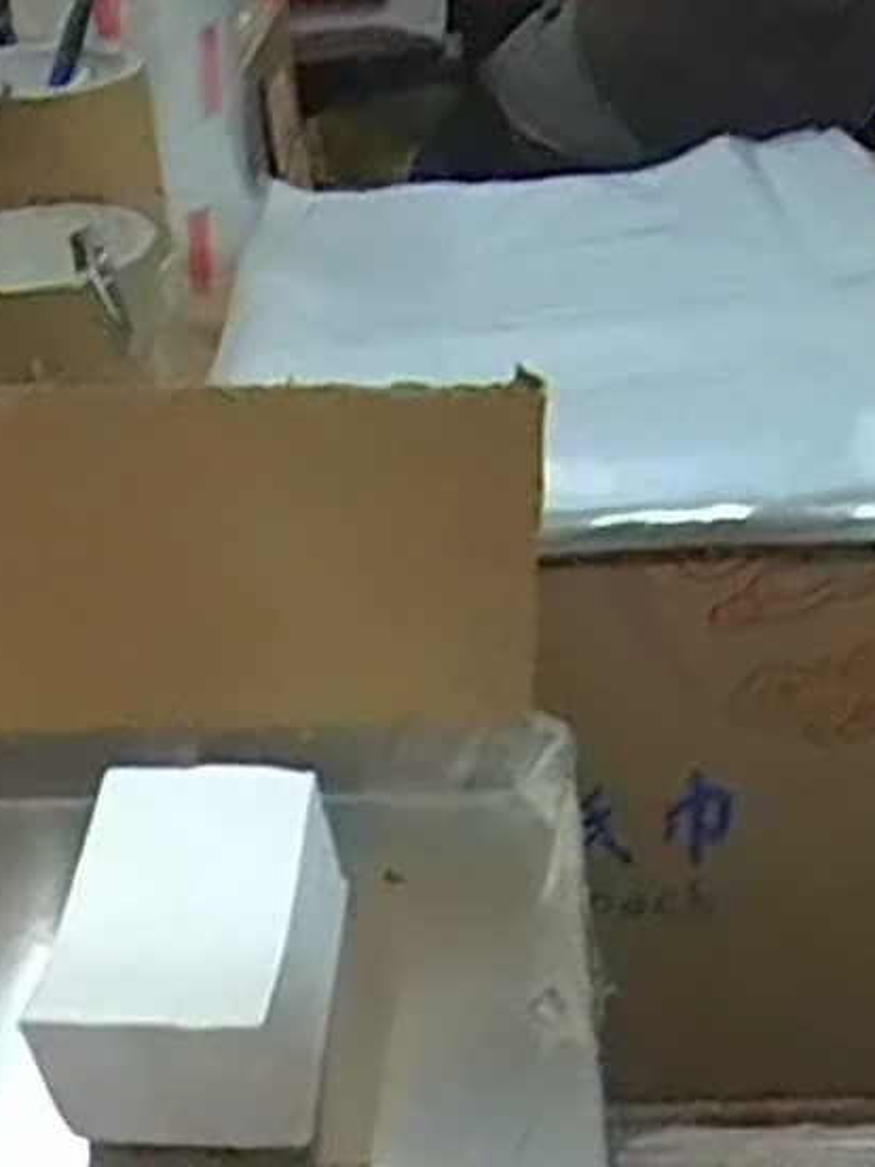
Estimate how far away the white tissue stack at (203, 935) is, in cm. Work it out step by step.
Opposite edges: (184, 767), (184, 1147)
Actual span: about 11.2 cm
Apparent span = 1147 - 767 = 380 px
Focal length: about 1520 px
Distance = focal length * actual span / apparent span = 1520 * 11.2 / 380 = 44.8 cm
